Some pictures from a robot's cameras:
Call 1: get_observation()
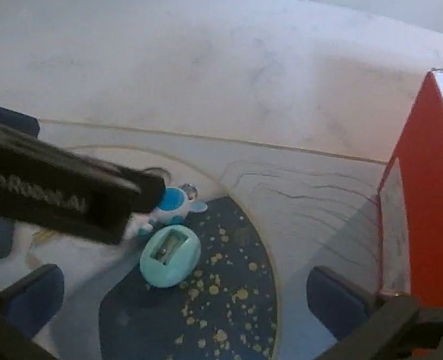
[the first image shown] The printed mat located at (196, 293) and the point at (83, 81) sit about 0.237 m from each other.
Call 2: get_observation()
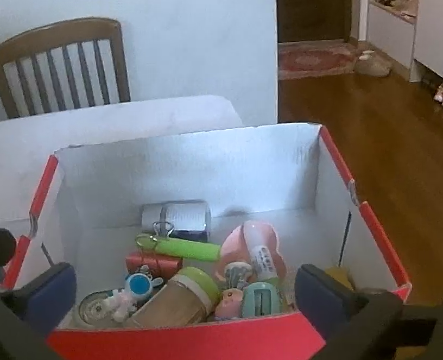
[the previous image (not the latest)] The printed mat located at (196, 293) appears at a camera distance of 0.231 m.
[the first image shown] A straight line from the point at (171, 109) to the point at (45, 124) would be 0.110 m long.
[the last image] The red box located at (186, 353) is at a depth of 0.241 m.
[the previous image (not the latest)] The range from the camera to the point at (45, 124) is 0.320 m.
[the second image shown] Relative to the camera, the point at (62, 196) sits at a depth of 0.386 m.
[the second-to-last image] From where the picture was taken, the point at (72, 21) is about 0.443 m away.
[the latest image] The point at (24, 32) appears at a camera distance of 1.120 m.
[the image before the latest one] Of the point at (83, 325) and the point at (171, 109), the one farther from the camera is the point at (171, 109).
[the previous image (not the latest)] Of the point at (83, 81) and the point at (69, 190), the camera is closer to the point at (69, 190).
